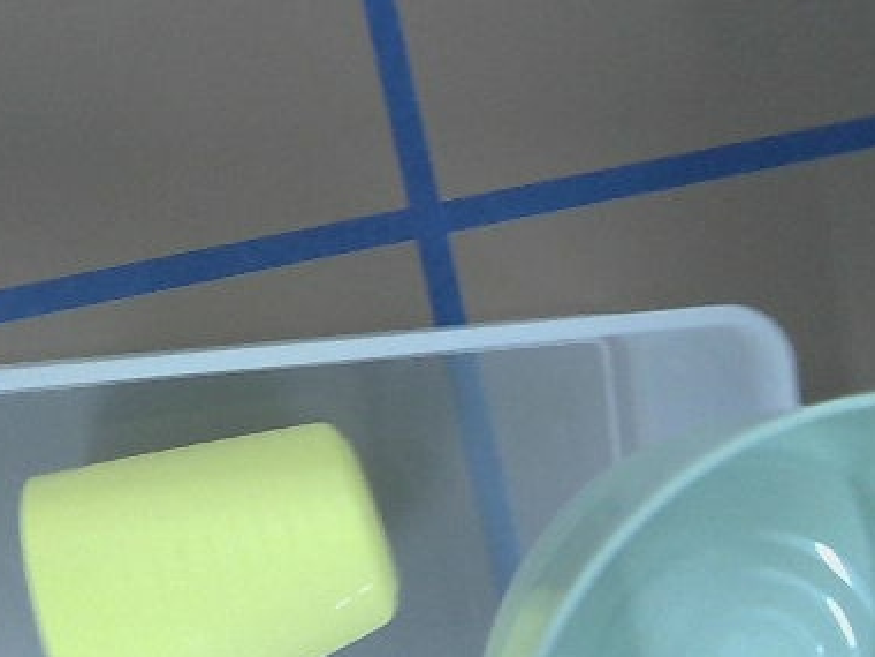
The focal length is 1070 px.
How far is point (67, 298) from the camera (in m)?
0.324
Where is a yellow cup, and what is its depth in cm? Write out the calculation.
Location: (203, 568)
Edges: (41, 630), (381, 522)
Apparent size = √((381 − 41)² + (630 − 522)²) = 357 px
Real size ≈ 8.4 cm
Depth = focal length × real size / apparent size = 1070 × 8.4 / 357 = 25.2 cm
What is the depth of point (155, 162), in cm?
32.6
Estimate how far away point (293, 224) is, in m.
0.329
